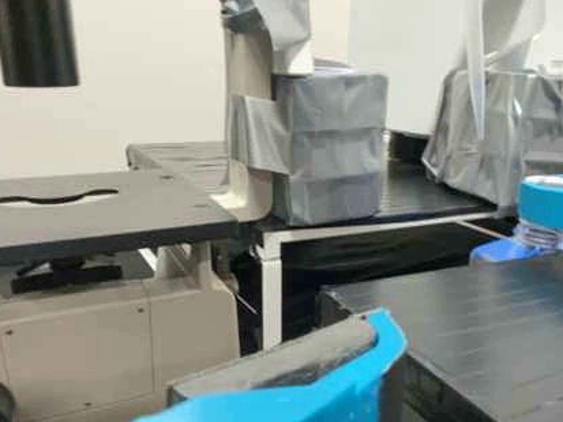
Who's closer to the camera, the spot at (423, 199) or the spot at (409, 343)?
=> spot at (409, 343)
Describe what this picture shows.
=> It shows a workspace with dark-topped tables, machine-like parts wrapped in grey material, a beige piece of equipment on the left, and a blue and black piece close to the camera at the bottom.
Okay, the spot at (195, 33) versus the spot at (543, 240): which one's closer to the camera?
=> spot at (543, 240)
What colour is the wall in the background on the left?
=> The wall is an off-white cream colour.
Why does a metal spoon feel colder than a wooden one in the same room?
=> Metal conducts heat away from your hand faster than wood does.
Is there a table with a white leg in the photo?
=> Yes, a table with a white leg stands near the middle.
